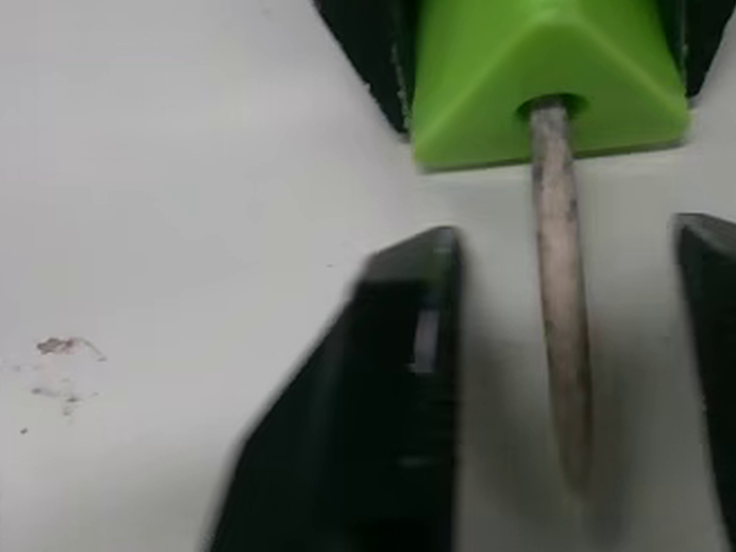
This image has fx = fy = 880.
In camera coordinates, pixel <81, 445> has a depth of 4.1in.
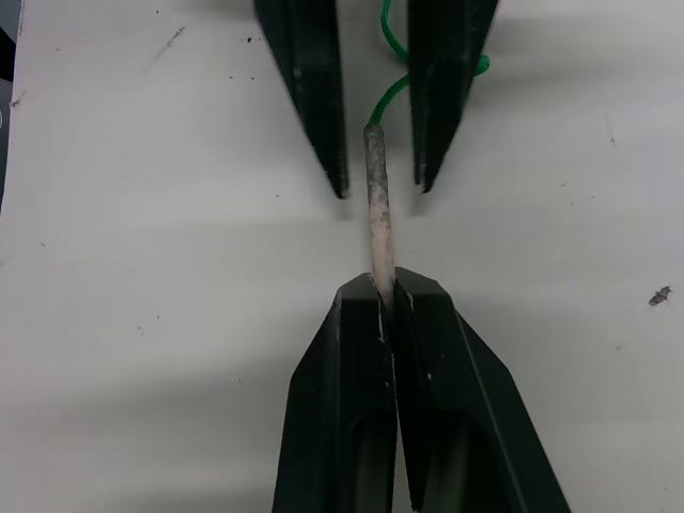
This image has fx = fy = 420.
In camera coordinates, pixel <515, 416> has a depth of 2.4in.
